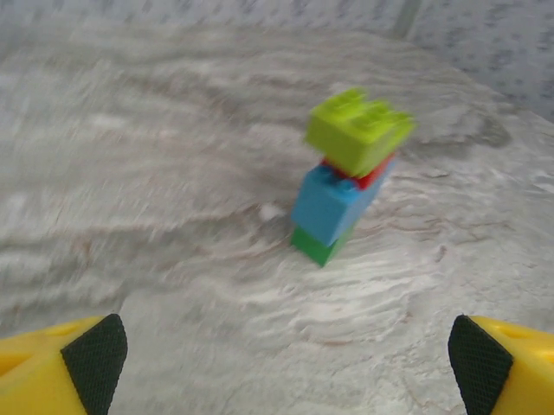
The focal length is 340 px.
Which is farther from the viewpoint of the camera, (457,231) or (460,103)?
(460,103)

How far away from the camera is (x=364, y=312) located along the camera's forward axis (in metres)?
0.229

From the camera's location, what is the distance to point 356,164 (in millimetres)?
151

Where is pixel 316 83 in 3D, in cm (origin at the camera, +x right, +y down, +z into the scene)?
(5.0, -17.6, 47.9)

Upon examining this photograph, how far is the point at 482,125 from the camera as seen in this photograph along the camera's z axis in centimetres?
50.3

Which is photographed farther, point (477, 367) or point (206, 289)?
point (206, 289)

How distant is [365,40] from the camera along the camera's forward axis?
2.240ft

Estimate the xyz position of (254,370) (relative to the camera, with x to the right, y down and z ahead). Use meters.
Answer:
(-0.015, 0.090, 0.188)

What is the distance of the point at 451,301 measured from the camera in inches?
9.95

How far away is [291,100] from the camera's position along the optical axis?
1.388ft

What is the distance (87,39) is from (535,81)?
77.1cm

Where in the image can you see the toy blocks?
(351,173)

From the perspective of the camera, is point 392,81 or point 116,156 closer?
point 116,156

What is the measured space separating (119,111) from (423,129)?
0.370 meters

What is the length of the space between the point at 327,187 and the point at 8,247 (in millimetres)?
197

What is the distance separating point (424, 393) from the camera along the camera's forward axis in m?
0.199

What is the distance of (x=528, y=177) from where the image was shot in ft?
1.377

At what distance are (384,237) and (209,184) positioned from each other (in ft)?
0.506
